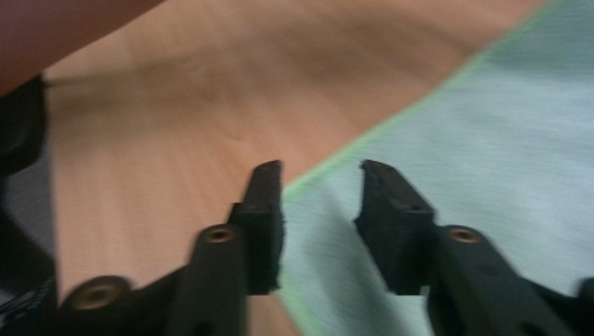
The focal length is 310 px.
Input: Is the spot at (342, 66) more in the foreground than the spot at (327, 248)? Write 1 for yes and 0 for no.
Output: 0
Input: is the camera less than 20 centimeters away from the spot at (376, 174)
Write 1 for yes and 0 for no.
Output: 1
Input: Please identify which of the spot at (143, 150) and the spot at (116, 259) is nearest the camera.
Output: The spot at (116, 259), it seems.
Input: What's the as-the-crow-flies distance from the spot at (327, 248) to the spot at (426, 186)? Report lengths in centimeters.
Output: approx 5.2 centimeters
